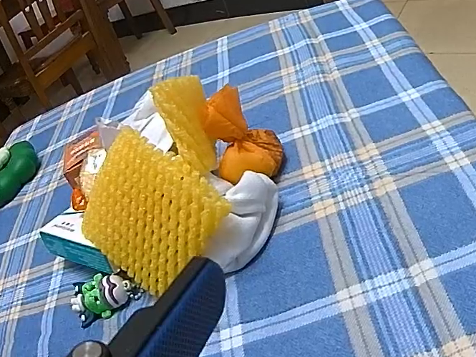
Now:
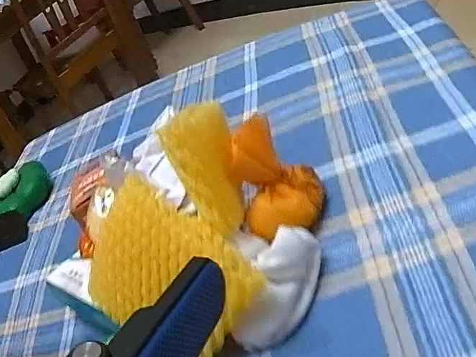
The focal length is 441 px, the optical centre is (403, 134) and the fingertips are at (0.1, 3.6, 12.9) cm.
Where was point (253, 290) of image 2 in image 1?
[222, 215]
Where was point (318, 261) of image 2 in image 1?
[276, 203]
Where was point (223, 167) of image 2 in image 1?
[201, 122]
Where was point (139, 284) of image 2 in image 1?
[128, 215]
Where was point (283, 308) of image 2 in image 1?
[245, 237]
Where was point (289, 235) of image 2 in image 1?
[253, 176]
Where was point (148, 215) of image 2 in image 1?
[140, 155]
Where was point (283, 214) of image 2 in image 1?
[248, 163]
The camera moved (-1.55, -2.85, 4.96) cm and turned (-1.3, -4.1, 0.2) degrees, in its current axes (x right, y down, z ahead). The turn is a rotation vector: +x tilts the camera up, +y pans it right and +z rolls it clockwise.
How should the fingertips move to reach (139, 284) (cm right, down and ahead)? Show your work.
Match in image 1: (128, 215)
Lens distortion: too large to triangulate
Estimated depth ~ 16.7 cm
Right of the camera ~ -12.1 cm
Down from the camera ~ 6.9 cm
From the fingertips = (right, down, depth) - fingertips = (-12.1, 6.9, 16.7) - (0.1, 3.6, 12.9) = (-12.2, 3.3, 3.8) cm
Is that point where the fingertips would close? no
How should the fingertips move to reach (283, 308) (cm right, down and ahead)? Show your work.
Match in image 1: (245, 237)
Lens distortion: too large to triangulate
Estimated depth ~ 18.7 cm
Right of the camera ~ -5.6 cm
Down from the camera ~ 8.0 cm
From the fingertips = (right, down, depth) - fingertips = (-5.6, 8.0, 18.7) - (0.1, 3.6, 12.9) = (-5.7, 4.4, 5.8) cm
Is that point where the fingertips would close? no
